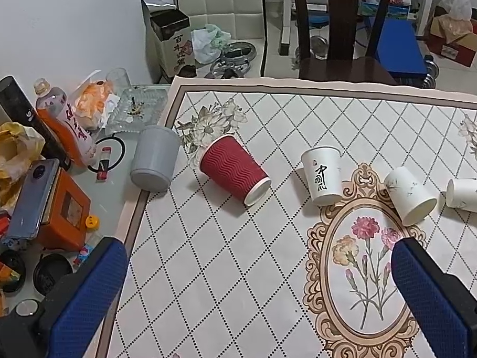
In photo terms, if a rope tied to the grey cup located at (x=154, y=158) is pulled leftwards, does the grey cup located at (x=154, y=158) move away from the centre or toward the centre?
away from the centre
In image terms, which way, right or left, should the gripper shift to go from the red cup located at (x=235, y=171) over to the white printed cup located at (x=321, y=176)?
right
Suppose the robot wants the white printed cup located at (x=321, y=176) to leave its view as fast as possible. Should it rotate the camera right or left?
left
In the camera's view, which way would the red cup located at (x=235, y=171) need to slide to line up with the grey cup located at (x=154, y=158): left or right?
left
